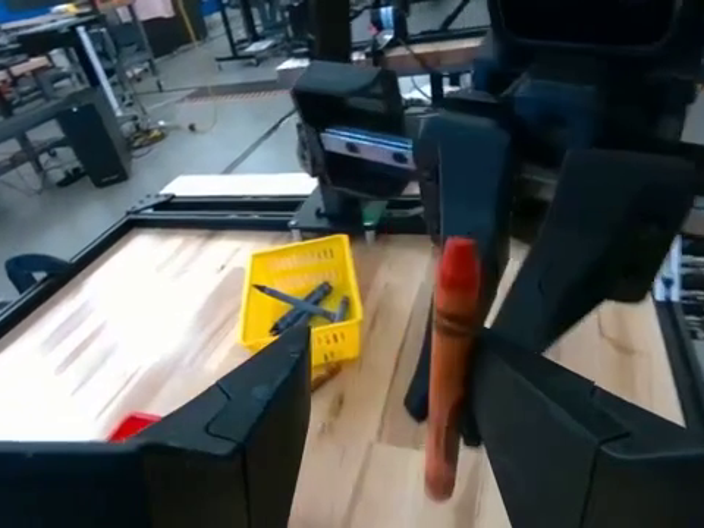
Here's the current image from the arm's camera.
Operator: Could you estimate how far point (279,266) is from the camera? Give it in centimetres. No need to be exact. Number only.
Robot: 55
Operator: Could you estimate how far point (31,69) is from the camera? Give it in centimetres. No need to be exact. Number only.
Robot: 333
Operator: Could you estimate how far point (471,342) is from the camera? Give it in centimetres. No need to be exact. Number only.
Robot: 10
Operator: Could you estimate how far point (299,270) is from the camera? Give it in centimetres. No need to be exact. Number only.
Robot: 55
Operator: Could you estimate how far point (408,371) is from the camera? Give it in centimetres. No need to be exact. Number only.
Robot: 43
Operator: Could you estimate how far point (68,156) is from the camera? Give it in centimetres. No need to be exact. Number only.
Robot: 399
